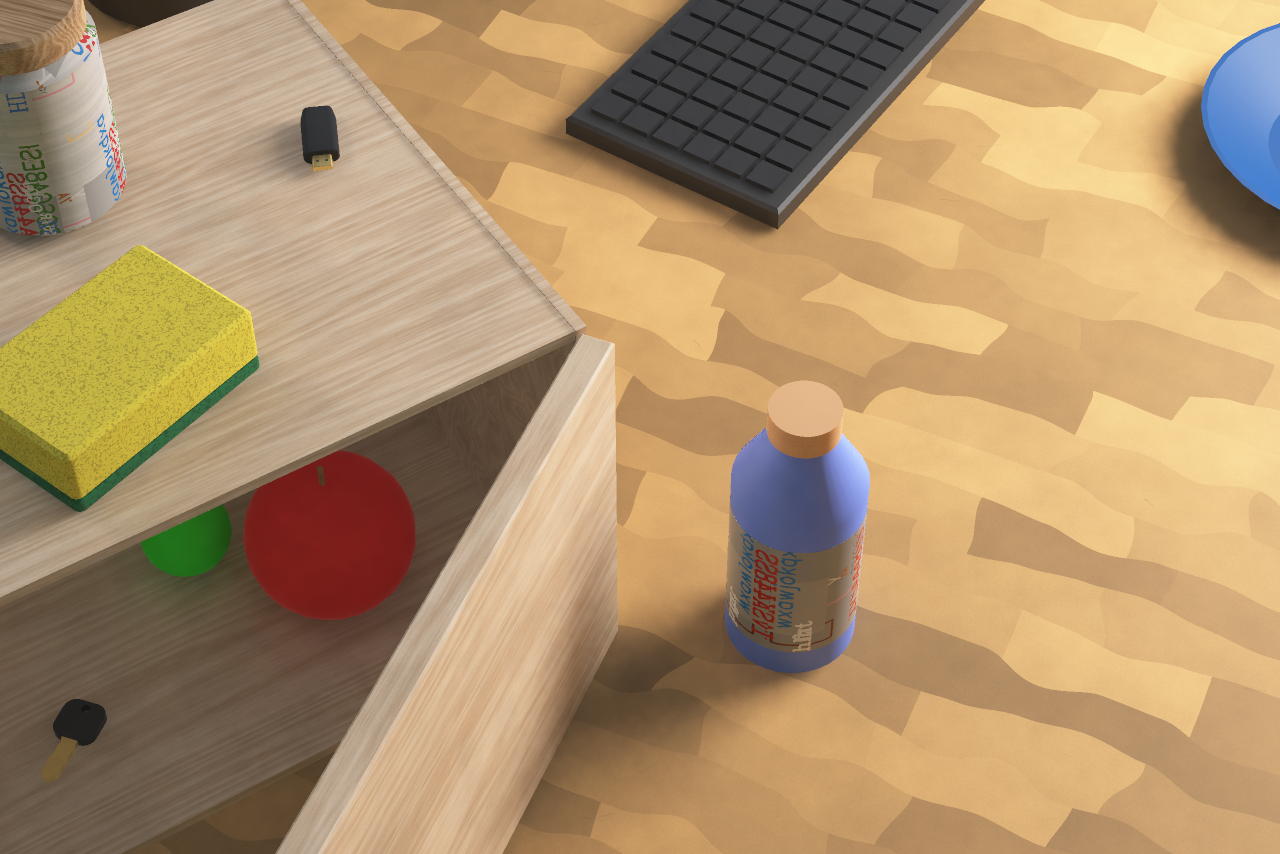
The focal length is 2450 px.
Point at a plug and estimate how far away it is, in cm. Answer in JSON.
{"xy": [319, 137], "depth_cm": 99.6}
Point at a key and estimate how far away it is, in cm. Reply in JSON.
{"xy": [73, 733], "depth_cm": 102.3}
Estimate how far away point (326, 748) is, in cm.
102.3
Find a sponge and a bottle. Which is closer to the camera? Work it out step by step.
Sponge: at (117, 375), depth ≈ 87.7 cm
Bottle: at (796, 534), depth ≈ 98.4 cm
Compare the depths: 87.7 < 98.4
Closer: sponge
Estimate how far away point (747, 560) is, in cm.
101.1
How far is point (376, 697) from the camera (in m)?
0.82
